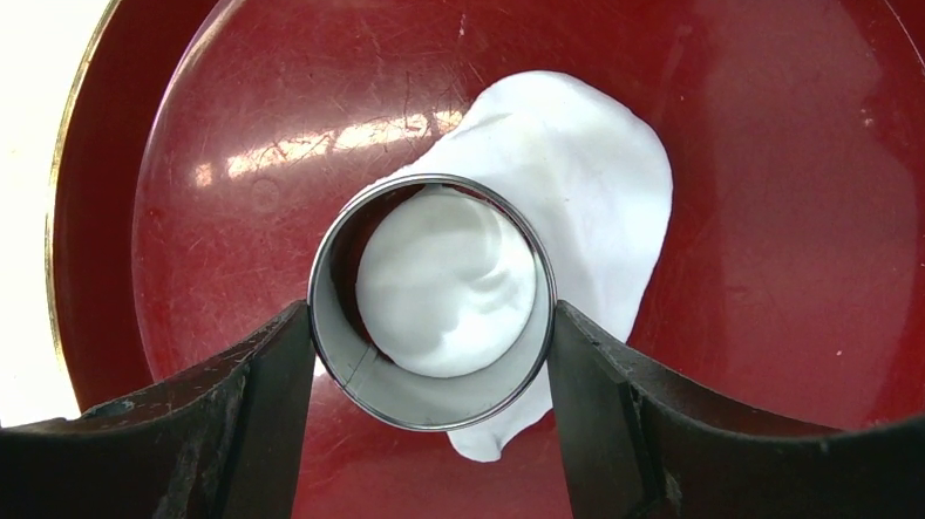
how far is the red tray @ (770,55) away from the gripper tips
No need to be exact. Tell me briefly. The red tray lies roughly 13 cm from the fingertips.
